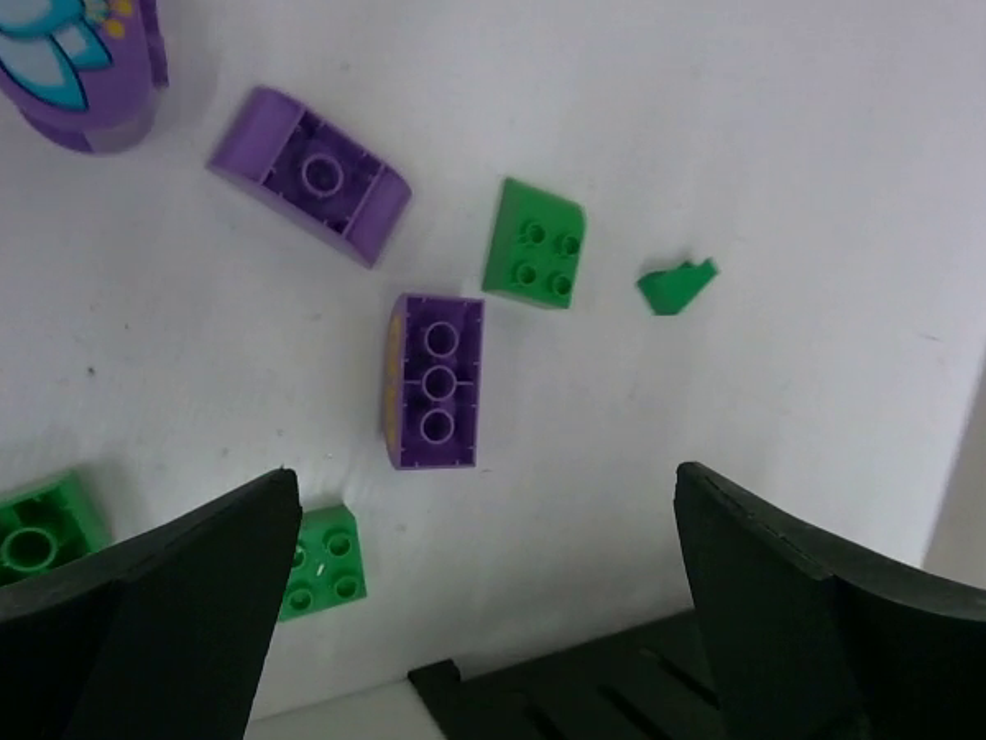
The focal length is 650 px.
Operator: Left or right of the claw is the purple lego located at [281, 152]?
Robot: left
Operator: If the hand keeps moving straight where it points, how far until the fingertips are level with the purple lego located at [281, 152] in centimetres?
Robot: 11.4
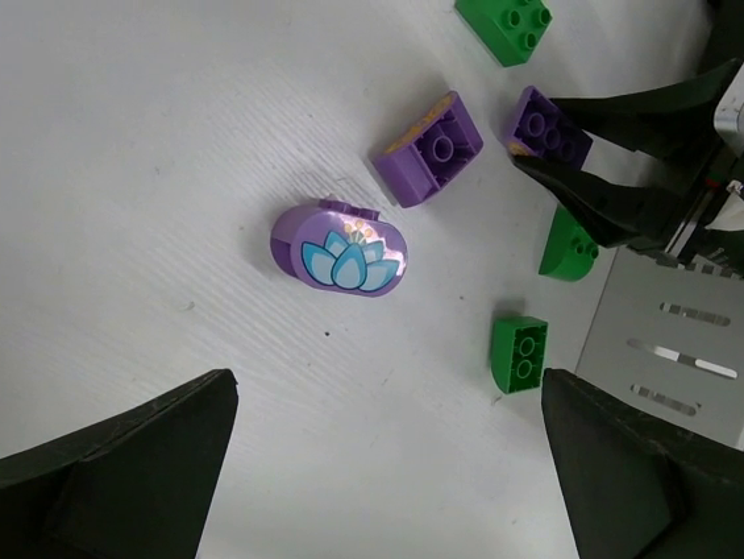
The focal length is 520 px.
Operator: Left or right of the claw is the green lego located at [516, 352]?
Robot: right
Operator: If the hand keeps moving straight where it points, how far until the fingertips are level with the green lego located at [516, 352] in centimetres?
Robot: 12.0
